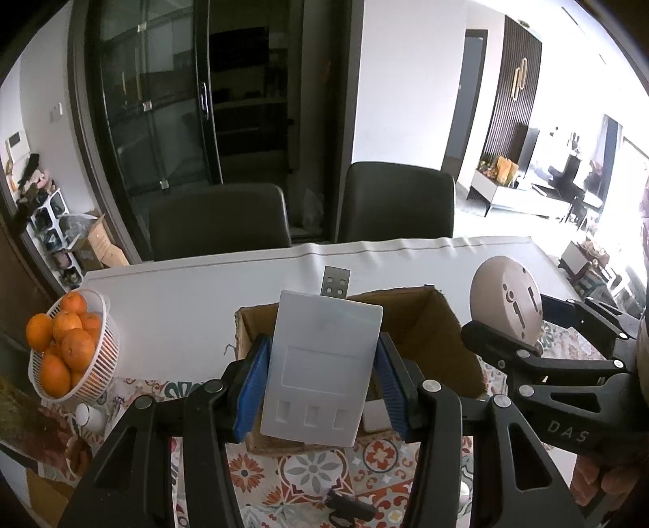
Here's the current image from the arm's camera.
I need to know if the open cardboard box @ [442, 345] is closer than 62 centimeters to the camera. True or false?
True
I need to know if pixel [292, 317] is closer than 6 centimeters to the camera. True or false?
False
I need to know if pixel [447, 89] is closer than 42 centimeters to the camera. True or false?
False
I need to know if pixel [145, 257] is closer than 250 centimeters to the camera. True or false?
True
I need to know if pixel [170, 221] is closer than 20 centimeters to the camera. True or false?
False
